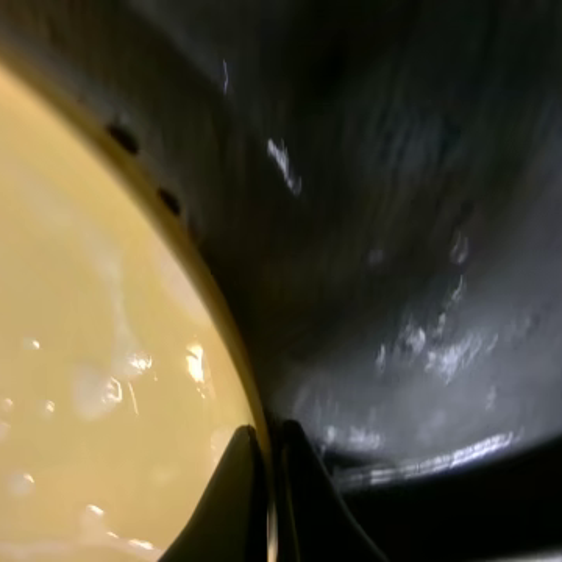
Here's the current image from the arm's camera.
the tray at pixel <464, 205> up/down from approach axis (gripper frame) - 4.8 cm up
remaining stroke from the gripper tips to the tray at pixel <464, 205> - 0.9 cm
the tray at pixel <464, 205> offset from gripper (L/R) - 3.4 cm right
